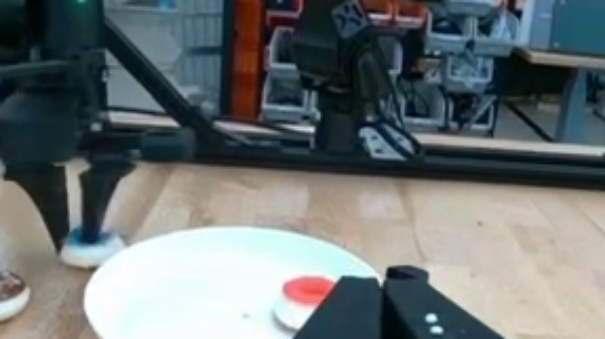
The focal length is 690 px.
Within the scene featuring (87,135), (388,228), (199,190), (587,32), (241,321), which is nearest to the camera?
(241,321)

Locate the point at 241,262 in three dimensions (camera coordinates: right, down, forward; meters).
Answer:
(-0.045, 0.069, 0.505)

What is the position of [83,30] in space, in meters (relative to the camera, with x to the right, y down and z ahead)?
(-0.147, -0.093, 0.458)

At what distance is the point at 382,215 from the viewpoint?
632 millimetres

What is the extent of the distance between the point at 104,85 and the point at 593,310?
38.5 centimetres

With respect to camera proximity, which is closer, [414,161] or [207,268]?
[207,268]

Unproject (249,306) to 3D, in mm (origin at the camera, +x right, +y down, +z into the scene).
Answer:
(-35, 91, 454)

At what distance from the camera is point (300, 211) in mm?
629

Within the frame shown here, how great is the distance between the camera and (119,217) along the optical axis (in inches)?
23.01

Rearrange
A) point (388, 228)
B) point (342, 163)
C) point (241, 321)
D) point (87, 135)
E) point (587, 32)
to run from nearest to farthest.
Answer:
1. point (241, 321)
2. point (87, 135)
3. point (388, 228)
4. point (342, 163)
5. point (587, 32)

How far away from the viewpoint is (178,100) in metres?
0.71

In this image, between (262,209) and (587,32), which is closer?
(262,209)

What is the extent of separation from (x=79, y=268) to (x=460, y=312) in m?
0.45

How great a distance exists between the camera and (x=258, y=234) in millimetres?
528

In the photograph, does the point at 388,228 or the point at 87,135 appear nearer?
the point at 87,135

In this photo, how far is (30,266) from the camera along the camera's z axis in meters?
0.50

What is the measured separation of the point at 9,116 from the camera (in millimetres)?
451

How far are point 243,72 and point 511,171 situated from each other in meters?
1.81

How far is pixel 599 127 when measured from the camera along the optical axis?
11.063ft

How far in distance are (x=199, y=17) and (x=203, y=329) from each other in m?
2.22

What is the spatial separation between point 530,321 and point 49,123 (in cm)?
35.1

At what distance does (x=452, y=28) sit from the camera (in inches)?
83.45

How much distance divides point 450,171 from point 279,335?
374 millimetres
